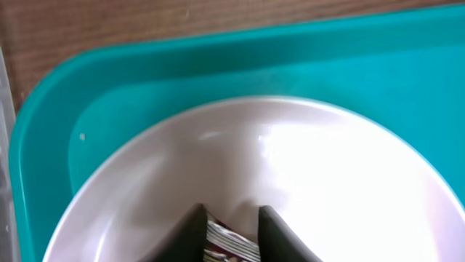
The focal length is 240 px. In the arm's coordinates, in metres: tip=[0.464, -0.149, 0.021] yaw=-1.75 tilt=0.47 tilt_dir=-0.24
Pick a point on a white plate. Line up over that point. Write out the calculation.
White plate: pixel (289, 153)
Going straight down, the gripper lands at: (230, 204)
Gap right in the picture: about 0.027 m
Gap up in the picture: about 0.023 m
Picture right, in the arm's axes = (cos(yaw), sin(yaw)) = (cos(-1.75), sin(-1.75)) = (-0.178, -0.984)
Picture up, in the arm's axes = (-sin(yaw), cos(yaw)) = (0.984, -0.178)
Move = gap right * picture right + gap up * picture up = 0.027 * (-0.178, -0.984) + 0.023 * (0.984, -0.178) = (0.018, -0.031) m
New position = tip + move = (0.464, -0.149) + (0.018, -0.031) = (0.482, -0.180) m
Distance to move = sqrt(0.018^2 + (-0.031)^2) = 0.036 m
Already lined up (within 0.02 m)? 0.036 >= 0.02, so no
